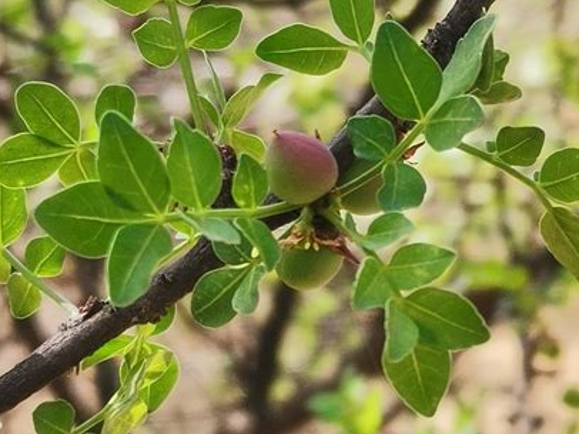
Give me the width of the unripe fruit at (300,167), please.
1.2 cm.

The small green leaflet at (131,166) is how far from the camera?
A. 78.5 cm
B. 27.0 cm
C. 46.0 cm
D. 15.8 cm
B

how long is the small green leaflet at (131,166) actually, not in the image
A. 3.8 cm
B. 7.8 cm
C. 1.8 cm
C

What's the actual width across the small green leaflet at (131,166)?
1.0 cm.

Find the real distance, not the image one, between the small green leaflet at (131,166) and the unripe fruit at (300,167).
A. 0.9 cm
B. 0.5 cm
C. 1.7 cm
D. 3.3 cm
D

